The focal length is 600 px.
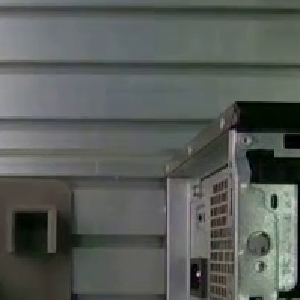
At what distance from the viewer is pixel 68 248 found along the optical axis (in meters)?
0.39

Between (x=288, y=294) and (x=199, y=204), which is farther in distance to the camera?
(x=199, y=204)

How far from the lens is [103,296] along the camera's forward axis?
0.40 meters

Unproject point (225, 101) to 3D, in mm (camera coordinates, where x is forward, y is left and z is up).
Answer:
(434, -51, 32)

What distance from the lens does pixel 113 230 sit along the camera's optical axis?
406 millimetres

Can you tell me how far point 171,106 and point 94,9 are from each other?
8.7 cm

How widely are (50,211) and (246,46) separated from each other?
0.19m

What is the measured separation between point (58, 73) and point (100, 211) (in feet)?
0.33

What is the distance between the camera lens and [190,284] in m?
0.38

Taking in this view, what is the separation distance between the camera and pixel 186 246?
0.40 m

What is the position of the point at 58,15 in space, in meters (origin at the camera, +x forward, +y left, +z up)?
(0.429, 0.065, 0.093)

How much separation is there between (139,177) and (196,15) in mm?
121

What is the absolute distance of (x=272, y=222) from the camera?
24.4cm

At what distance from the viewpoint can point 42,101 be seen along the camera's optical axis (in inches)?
16.37

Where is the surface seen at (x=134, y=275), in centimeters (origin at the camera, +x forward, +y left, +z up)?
(40.3, 1.0, -8.5)

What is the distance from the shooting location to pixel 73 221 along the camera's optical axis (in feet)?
1.32

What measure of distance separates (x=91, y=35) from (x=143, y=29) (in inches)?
1.46

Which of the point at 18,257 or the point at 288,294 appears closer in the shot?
the point at 288,294

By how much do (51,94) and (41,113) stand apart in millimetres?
16

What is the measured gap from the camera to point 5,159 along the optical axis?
405 millimetres
